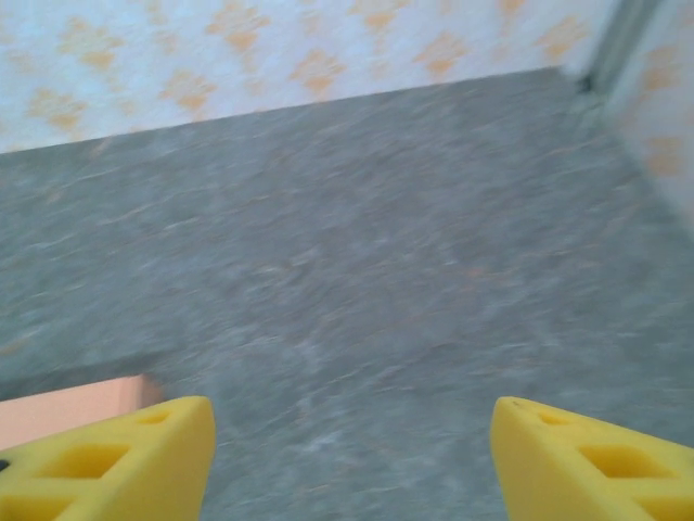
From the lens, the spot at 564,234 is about 0.381m away.
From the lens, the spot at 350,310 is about 0.349m away.
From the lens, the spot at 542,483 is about 0.071m away.
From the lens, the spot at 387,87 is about 0.502m away.
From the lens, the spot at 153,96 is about 0.462m away.
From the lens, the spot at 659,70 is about 0.456m away.
